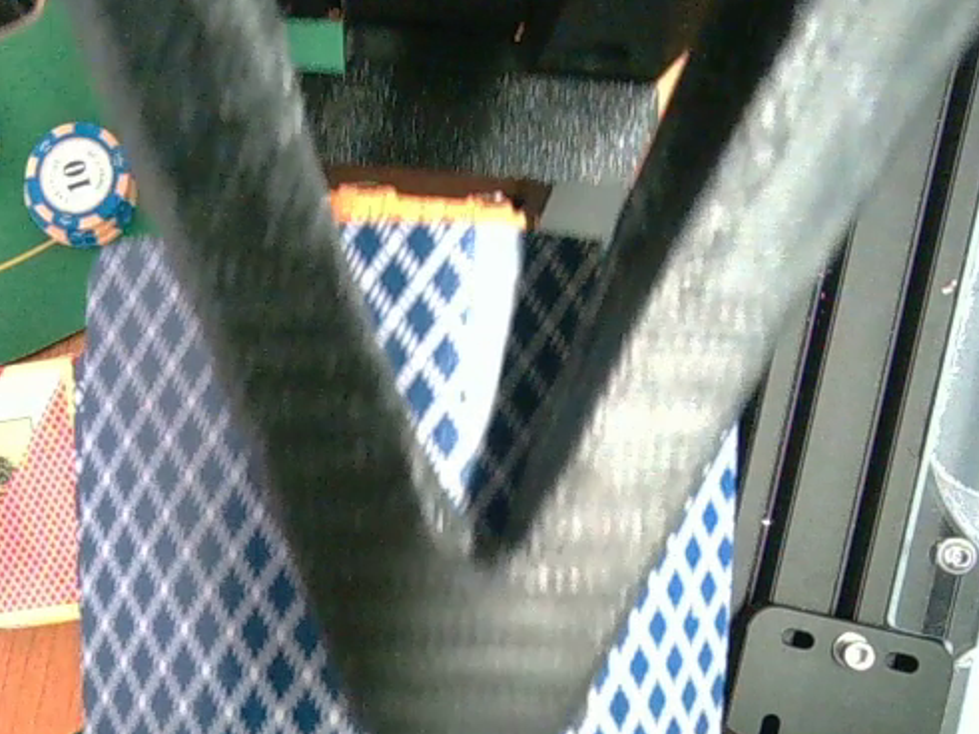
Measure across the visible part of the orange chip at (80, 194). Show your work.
True size ≈ 4.5 cm
Edge pixels: (80, 122), (80, 246)
Size in the image = 246 - 122 = 124 px
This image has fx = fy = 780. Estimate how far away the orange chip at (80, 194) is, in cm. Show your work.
Distance from the camera = focal length · true size / size in the image = 780 · 4.5 / 124 = 28.3 cm
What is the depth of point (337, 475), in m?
0.05
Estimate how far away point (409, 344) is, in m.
0.07
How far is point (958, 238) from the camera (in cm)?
27.1
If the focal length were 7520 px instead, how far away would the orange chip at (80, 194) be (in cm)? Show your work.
Distance from the camera = focal length · true size / size in the image = 7520 · 4.5 / 124 = 272.9 cm
